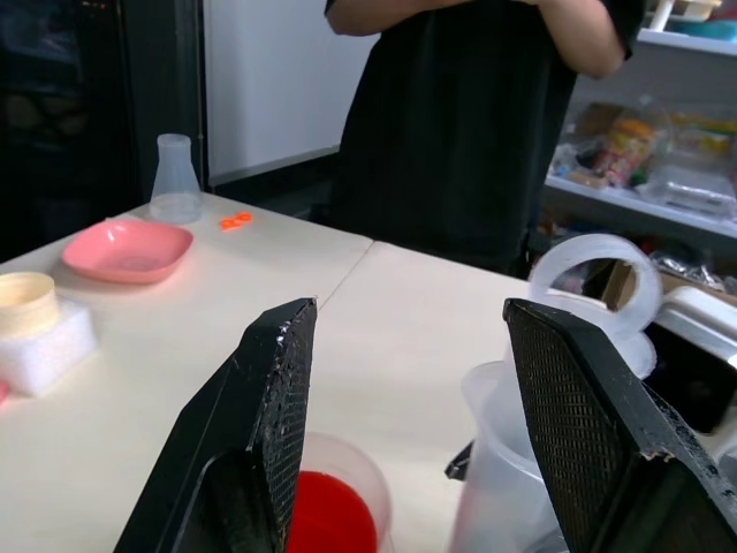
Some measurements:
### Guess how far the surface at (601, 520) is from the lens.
Around 2.5 in

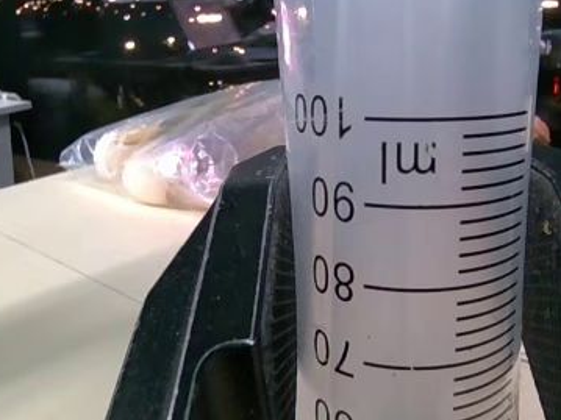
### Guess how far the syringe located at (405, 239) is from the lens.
Around 2.8 in

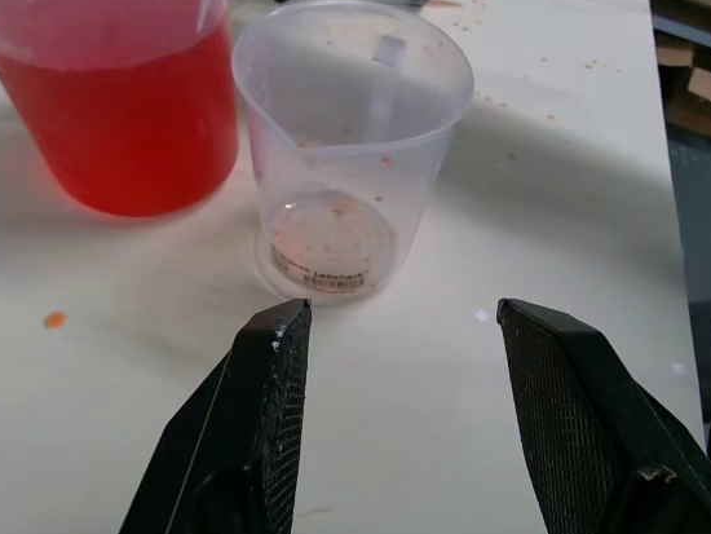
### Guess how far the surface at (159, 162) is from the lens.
Around 7.9 in

